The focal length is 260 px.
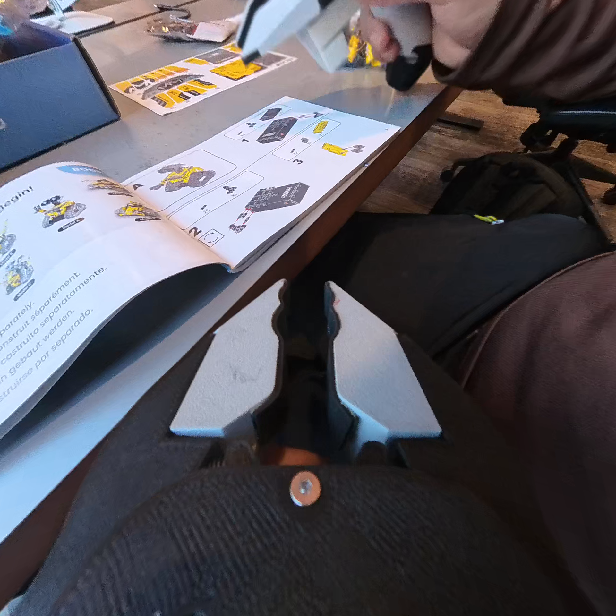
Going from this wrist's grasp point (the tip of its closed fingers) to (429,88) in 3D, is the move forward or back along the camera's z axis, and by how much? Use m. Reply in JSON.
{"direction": "forward", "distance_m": 0.105}

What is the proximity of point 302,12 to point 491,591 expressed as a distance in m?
0.269

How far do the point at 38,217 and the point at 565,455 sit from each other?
275mm

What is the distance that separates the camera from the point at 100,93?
238 mm

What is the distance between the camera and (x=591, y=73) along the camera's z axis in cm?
20.4

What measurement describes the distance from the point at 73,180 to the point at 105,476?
0.170 m

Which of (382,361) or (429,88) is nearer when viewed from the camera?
(382,361)

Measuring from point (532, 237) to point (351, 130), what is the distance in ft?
0.615

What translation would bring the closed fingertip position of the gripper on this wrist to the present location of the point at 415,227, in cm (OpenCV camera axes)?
(11.9, -7.4, 13.4)

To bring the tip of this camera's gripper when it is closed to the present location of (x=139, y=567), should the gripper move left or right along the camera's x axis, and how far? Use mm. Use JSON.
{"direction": "left", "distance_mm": 26}

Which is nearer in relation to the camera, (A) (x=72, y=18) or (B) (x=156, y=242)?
(B) (x=156, y=242)

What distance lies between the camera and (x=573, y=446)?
0.108 metres

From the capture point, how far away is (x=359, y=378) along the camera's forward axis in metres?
0.077

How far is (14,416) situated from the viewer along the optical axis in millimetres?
98

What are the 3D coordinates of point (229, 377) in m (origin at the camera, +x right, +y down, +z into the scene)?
(-0.024, 0.021, 0.077)

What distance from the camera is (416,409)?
6.8cm

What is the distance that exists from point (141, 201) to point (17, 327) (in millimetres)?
88

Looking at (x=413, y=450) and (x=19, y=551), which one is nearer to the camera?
(x=413, y=450)

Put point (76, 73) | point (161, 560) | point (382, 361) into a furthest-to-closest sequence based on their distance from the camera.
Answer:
point (76, 73)
point (382, 361)
point (161, 560)

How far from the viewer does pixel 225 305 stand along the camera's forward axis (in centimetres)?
13.5

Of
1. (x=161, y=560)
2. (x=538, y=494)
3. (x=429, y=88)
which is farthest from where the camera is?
(x=429, y=88)

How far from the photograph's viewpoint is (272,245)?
157 millimetres

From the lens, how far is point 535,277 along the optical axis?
21.2 cm

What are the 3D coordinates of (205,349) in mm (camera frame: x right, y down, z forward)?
(-35, 14, 88)

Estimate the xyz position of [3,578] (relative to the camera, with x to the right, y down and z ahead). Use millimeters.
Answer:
(-109, 97, 93)

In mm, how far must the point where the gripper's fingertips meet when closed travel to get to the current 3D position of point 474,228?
219

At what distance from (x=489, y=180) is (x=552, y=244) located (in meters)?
0.522
